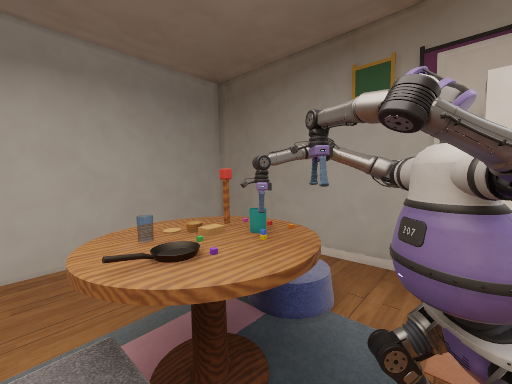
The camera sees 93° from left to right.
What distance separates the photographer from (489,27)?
1958 millimetres

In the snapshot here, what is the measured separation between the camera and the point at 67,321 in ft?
5.752

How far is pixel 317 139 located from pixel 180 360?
1.347 m

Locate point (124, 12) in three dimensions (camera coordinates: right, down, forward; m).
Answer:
(-1.256, -1.715, 2.308)

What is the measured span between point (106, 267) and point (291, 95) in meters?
3.037

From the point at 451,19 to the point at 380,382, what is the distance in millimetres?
2829

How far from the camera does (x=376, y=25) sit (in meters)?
2.500

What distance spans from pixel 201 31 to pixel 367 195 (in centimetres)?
256.4

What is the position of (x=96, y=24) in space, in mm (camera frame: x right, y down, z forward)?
(-1639, -1721, 2482)

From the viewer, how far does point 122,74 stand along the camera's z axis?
121.16 inches

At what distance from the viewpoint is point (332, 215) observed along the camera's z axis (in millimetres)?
2969

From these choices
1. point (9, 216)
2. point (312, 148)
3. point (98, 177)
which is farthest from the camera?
point (98, 177)

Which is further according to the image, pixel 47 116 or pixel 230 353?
pixel 47 116

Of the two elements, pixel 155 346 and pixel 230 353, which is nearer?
pixel 230 353

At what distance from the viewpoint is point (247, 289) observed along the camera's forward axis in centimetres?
70.0

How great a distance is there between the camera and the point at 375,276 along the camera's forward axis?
2.400 metres

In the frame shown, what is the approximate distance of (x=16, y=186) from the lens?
7.874 ft

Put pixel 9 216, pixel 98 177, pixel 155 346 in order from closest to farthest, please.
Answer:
pixel 155 346, pixel 9 216, pixel 98 177

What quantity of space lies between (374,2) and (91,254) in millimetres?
2949

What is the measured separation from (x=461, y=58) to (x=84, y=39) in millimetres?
3805

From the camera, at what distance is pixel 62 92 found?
263.9cm

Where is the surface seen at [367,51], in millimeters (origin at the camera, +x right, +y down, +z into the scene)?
(1188, -1497, 2574)
